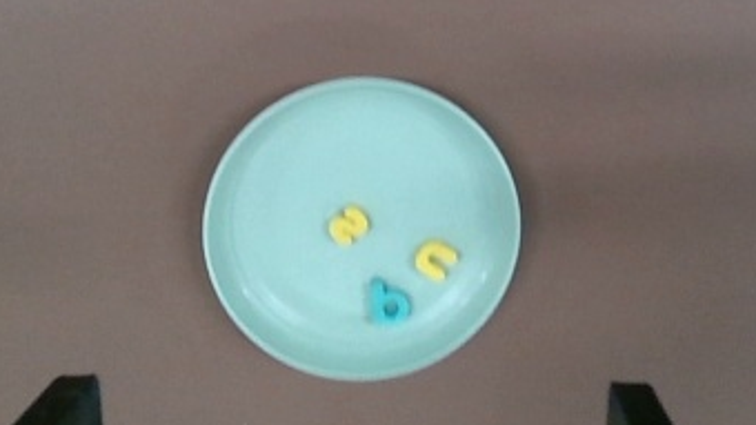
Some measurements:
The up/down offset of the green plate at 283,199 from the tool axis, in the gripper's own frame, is 0.056m down.
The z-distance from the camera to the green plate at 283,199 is 0.552m.
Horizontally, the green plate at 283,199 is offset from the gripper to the left.
